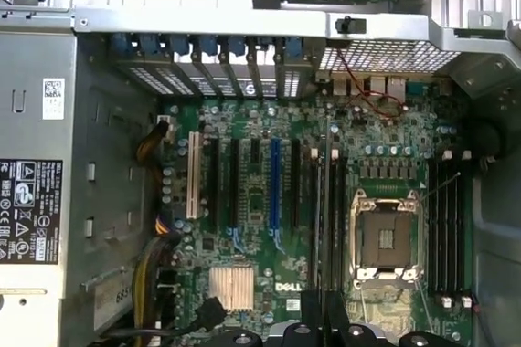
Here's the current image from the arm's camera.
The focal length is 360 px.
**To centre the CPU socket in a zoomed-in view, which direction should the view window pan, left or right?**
Right

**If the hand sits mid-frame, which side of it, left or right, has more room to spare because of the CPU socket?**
Left

